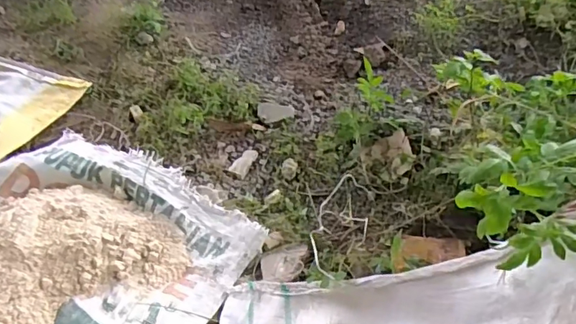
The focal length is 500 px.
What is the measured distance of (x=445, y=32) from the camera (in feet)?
3.65

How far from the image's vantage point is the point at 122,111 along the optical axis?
1.05m

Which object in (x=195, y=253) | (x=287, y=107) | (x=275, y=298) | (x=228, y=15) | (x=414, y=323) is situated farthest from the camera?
(x=228, y=15)

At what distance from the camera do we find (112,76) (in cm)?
111.3

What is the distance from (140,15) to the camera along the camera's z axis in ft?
3.94

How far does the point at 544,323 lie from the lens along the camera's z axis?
0.56 m

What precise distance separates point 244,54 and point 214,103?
0.694 feet

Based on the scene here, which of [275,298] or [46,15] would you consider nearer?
[275,298]

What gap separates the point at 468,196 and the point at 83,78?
2.959 ft

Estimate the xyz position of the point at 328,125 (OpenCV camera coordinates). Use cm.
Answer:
(7.9, -7.2, 97.4)

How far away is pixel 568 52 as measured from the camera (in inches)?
39.27

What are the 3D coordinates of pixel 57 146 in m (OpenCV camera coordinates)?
(-0.433, -0.029, 0.942)

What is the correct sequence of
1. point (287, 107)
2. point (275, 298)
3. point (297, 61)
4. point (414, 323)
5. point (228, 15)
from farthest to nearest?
point (228, 15) > point (297, 61) > point (287, 107) > point (275, 298) > point (414, 323)

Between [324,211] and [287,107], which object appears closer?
[324,211]

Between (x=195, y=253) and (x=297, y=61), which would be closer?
(x=195, y=253)

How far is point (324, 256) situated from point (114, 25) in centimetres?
78.7

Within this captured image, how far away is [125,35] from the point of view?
1163mm

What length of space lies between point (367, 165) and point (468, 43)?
42.6 cm

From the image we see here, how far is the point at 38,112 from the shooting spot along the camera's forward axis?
3.372 feet

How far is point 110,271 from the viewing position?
0.77 meters

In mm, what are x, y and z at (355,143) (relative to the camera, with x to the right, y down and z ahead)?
(127, -35, 933)

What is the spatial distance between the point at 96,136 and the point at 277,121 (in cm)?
35.8

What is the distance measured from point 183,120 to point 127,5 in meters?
0.44
